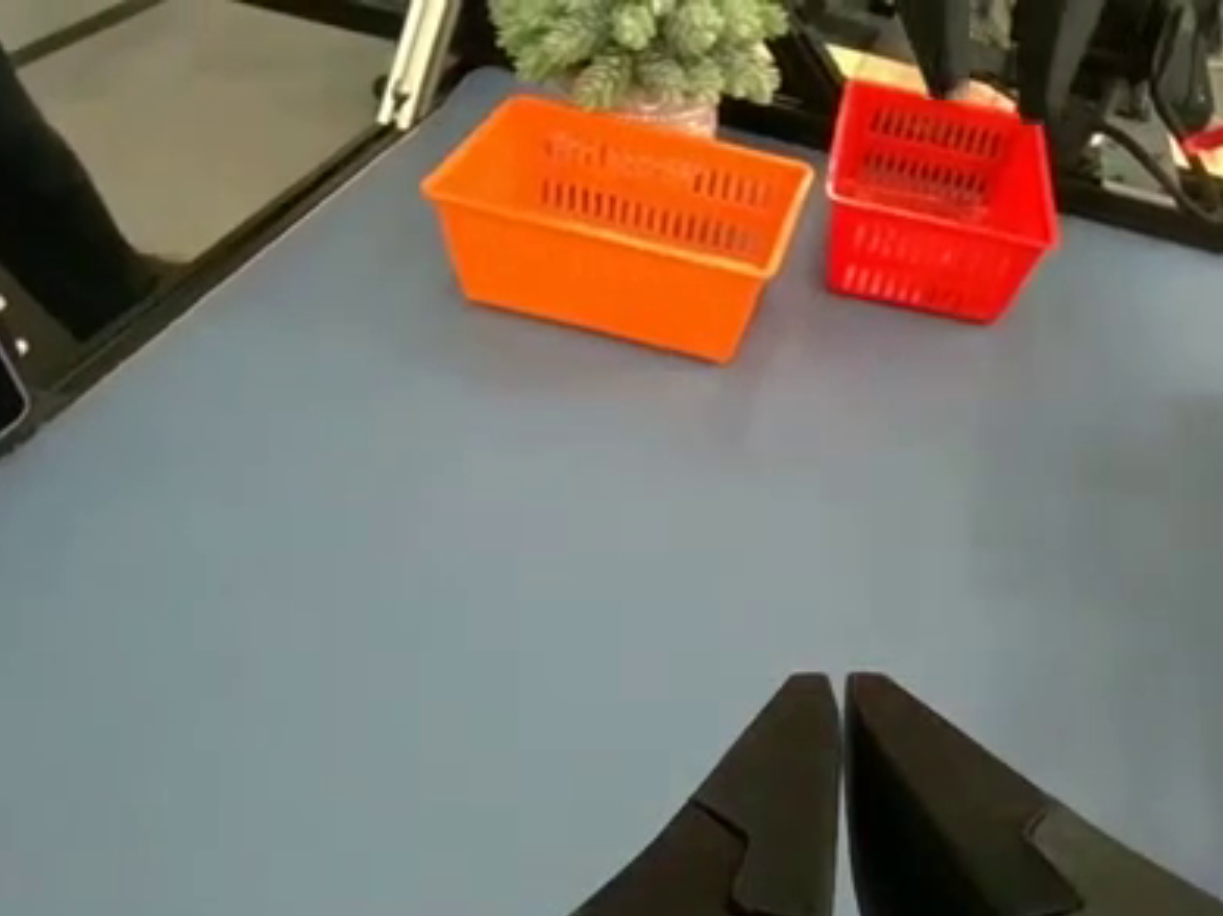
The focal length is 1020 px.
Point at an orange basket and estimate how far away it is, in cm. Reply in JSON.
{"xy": [667, 267], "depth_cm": 41.6}
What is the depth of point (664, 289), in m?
0.425
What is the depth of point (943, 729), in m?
0.090
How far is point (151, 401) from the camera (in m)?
0.383
